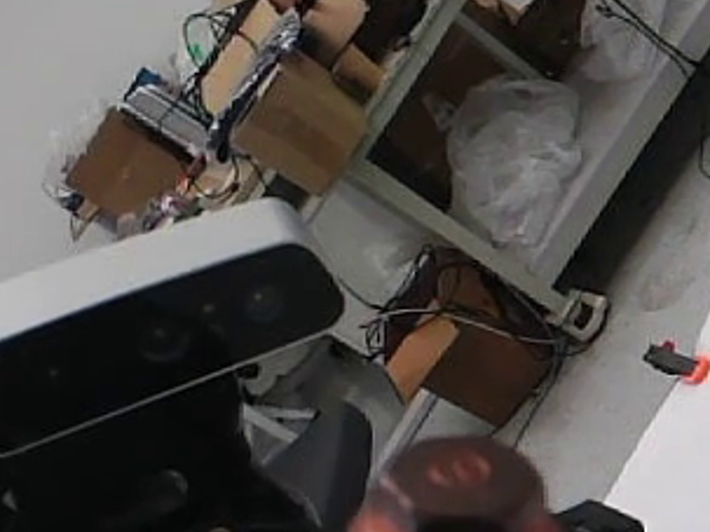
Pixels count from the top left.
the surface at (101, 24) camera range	3.36 meters
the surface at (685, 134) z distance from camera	2.32 meters
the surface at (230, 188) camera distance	2.55 meters
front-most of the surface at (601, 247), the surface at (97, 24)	the surface at (601, 247)
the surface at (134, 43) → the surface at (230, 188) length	0.98 meters
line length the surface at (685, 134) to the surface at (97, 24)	1.78 meters
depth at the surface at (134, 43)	3.36 meters
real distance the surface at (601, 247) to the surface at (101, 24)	1.67 meters
